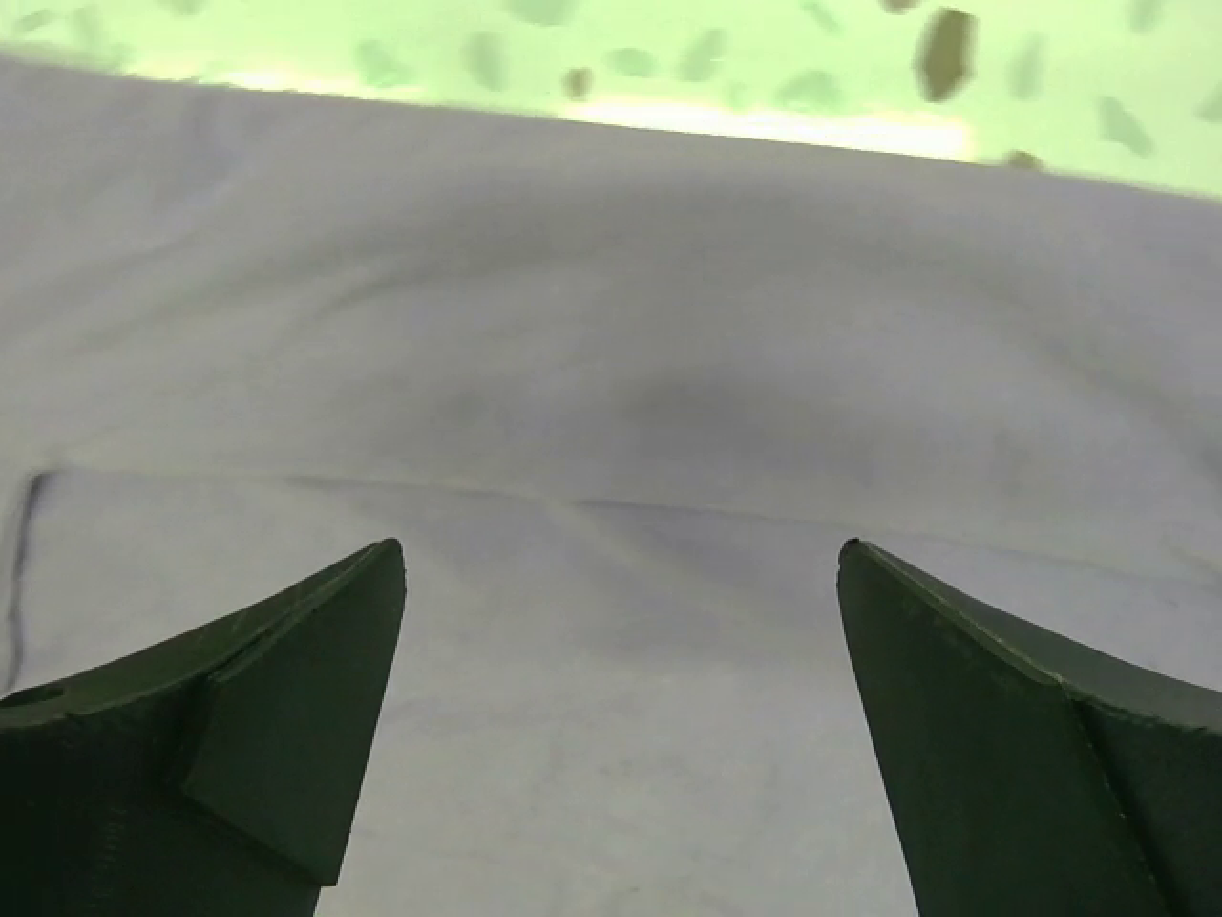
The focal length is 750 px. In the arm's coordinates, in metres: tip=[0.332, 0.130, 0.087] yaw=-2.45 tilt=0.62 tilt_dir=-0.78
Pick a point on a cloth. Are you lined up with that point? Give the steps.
Cloth: at (621, 371)
Going straight down, the gripper lands at: (639, 464)
Gap right in the picture ≈ -0.005 m
Gap up in the picture ≈ 0.027 m
Picture right, in the arm's axes = (cos(yaw), sin(yaw)) = (cos(-2.45), sin(-2.45)) = (-0.770, -0.638)
Picture up, in the arm's axes = (-sin(yaw), cos(yaw)) = (0.638, -0.770)
Move = gap right × picture right + gap up × picture up = -0.005 × (-0.770, -0.638) + 0.027 × (0.638, -0.770) = (0.021, -0.018) m
New position = tip + move = (0.332, 0.130) + (0.021, -0.018) = (0.353, 0.112) m
Length of the move = √(0.021² + (-0.018)²) = 0.028 m
Lined up (within 0.02 m)? 0.028 ≥ 0.02, so no
